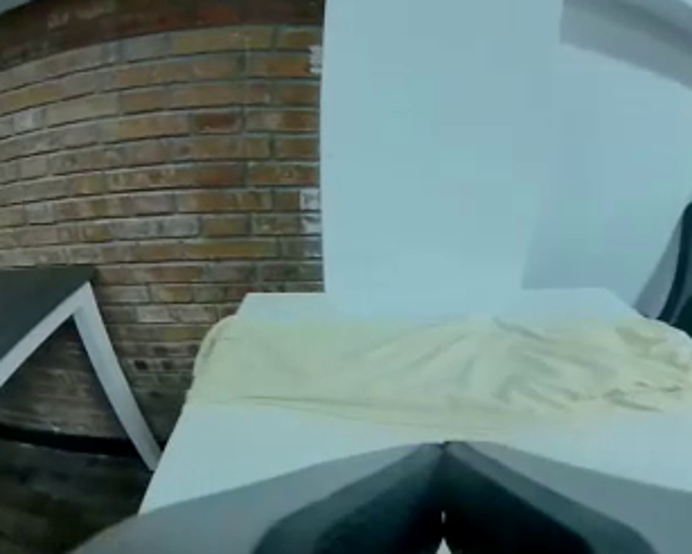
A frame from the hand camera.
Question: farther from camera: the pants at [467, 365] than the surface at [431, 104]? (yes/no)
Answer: No.

